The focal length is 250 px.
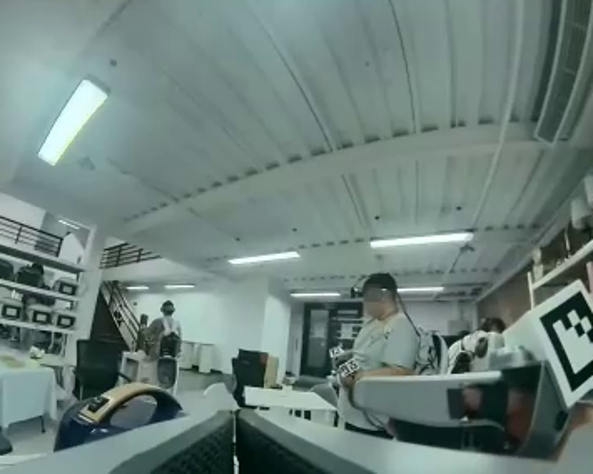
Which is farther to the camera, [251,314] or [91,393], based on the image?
[251,314]

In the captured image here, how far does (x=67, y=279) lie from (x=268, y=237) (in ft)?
9.72

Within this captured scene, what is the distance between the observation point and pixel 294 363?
5248 millimetres

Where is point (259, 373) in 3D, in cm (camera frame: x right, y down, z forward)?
(-40.8, 169.4, 281.9)

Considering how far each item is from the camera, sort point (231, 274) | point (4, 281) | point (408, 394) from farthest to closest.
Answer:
point (231, 274)
point (4, 281)
point (408, 394)

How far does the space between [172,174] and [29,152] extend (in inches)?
65.19

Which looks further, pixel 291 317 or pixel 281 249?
pixel 291 317

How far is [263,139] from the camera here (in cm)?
219.4

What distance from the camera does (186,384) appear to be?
3.89 m

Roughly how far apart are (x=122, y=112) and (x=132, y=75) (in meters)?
0.40

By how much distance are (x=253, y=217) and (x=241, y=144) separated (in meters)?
1.38

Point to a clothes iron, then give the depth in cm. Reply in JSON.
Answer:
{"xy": [102, 418], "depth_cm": 22.1}

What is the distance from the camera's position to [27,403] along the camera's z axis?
3.181 ft

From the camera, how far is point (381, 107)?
1.90 metres

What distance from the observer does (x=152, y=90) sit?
160.6 cm

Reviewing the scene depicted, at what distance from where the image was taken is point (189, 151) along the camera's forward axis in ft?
7.39

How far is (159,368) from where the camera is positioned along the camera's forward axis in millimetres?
2769

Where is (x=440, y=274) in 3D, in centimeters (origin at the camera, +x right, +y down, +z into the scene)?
(305.0, 68.2, 517.7)
